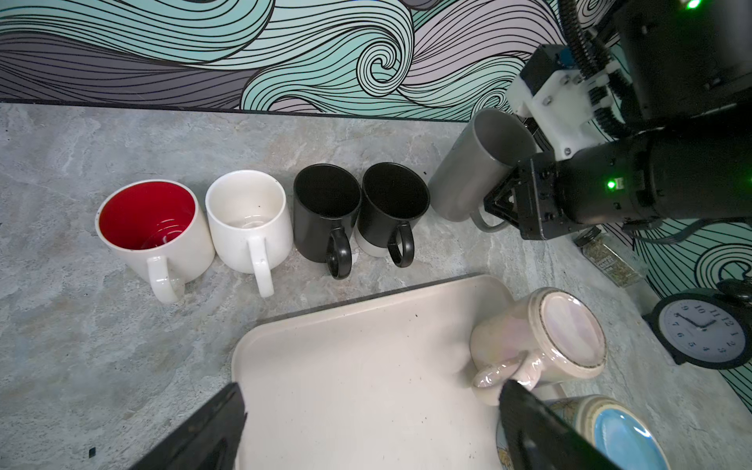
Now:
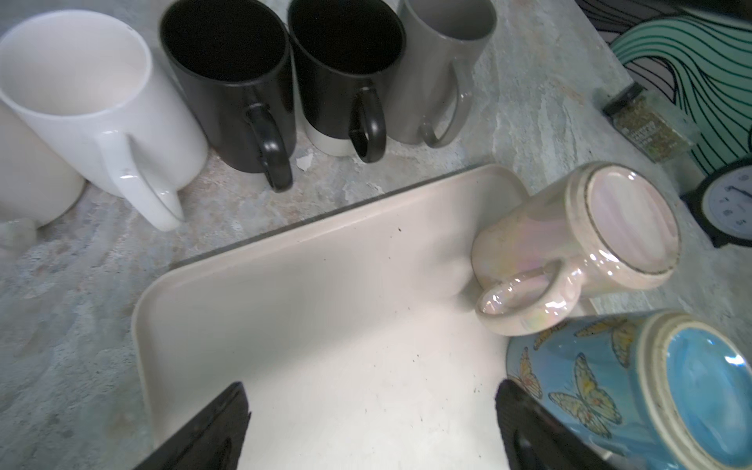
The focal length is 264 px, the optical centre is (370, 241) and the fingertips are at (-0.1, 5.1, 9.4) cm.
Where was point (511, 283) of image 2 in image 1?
[498, 367]
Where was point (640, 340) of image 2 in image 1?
[578, 413]
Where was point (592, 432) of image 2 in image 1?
out of view
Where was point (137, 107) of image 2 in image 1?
[274, 225]
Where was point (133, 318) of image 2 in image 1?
[233, 356]
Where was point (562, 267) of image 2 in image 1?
[528, 356]
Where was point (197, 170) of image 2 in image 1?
[284, 257]
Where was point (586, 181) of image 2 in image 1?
[541, 299]
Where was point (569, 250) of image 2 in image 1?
[532, 344]
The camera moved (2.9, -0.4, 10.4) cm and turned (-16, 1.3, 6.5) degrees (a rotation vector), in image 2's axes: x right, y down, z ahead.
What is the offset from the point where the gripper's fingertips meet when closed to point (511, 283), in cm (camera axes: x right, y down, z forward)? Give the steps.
In image 1: (498, 367)
Lens distortion: small
With the camera's turn undone = (498, 367) rotated by (16, -1.3, -6.5) degrees = (489, 271)
Shift in x = 489 - 511 = -22 px
Pixels from centre = 489 - 370 = 119 px
Depth = (focal length · move right - pixels from centre · move ahead) / shift = (264 · 2.9 - 119 · 10.4) / (-22) = (765.6 - 1237.6) / (-22) = -472 / (-22) = 21.5 cm
Right of the camera ≈ 11.5 cm
Down from the camera ≈ 3.2 cm
Offset = (right, down, depth) - fingertips = (11.5, 3.2, 21.5) - (-0.1, 5.1, 9.4) = (11.6, -1.9, 12.1) cm
If I closed now, would that point be between the fingertips? no
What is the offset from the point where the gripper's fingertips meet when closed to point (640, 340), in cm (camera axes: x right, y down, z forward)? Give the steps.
In image 1: (578, 413)
Lens distortion: small
With the camera's turn undone = (578, 413) rotated by (16, -1.3, -6.5) degrees = (558, 300)
Shift in x = 558 - 640 = -82 px
Pixels from centre = 558 - 370 = 188 px
Depth = (focal length · move right - pixels from centre · move ahead) / shift = (264 · 2.9 - 188 · 10.4) / (-82) = (765.6 - 1955.2) / (-82) = -1189.6 / (-82) = 14.5 cm
Right of the camera ≈ 14.9 cm
Down from the camera ≈ 5.1 cm
Offset = (right, down, depth) - fingertips = (14.9, 5.1, 14.5) - (-0.1, 5.1, 9.4) = (15.0, 0.0, 5.1) cm
If I closed now, would that point be between the fingertips? no
